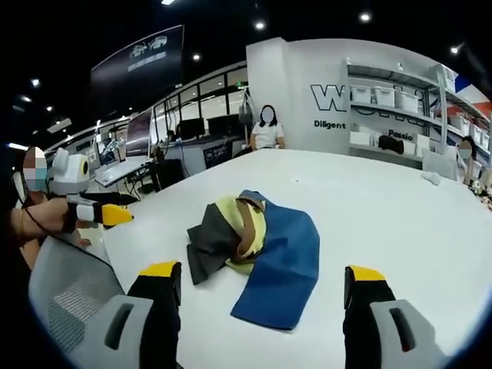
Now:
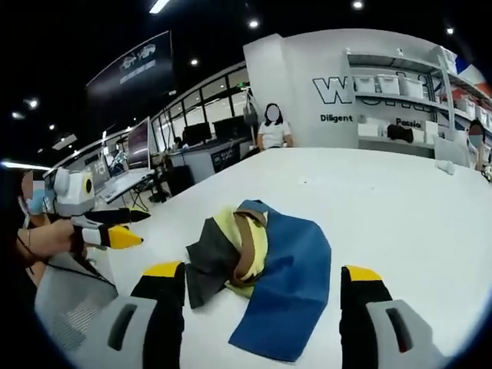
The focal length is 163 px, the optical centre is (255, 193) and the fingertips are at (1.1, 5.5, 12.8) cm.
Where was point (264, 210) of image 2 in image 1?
[262, 199]
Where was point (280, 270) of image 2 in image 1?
[276, 250]
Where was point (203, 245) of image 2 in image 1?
[205, 228]
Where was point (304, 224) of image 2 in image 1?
[296, 214]
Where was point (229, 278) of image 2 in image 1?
[230, 256]
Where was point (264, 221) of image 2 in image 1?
[262, 208]
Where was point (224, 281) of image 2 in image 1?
[224, 260]
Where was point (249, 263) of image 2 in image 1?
[250, 242]
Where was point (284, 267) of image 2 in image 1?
[279, 247]
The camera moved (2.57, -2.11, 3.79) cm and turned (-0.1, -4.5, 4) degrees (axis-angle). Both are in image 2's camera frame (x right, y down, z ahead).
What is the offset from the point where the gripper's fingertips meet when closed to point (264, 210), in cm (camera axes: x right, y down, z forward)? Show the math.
In image 1: (262, 199)
Lens distortion: small
Corrected for the turn = (262, 199) rotated by (0.1, 4.5, -4) degrees = (275, 198)
Disparity in y = 198 - 210 = -12 px
Pixels from centre = 198 - 193 = 5 px
Depth = (focal length * move down - pixels from centre * move ahead) / disparity = (163 * (-2.11) - 5 * 3.79) / (-12) = (-343.93 - 18.95) / (-12) = -362.88 / (-12) = 30.2 cm
Right of the camera: about 1.7 cm
Down from the camera: about 3.3 cm
From the fingertips = (right, down, depth) - fingertips = (1.7, 3.3, 30.2) - (1.1, 5.5, 12.8) = (0.6, -2.2, 17.4) cm
Between the fingers? no
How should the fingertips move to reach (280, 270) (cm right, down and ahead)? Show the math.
In image 1: (276, 250)
Lens distortion: too large to triangulate
Depth: about 20.5 cm
Right of the camera: about 3.4 cm
Down from the camera: about 10.7 cm
From the fingertips = (right, down, depth) - fingertips = (3.4, 10.7, 20.5) - (1.1, 5.5, 12.8) = (2.3, 5.2, 7.7) cm
Between the fingers? no
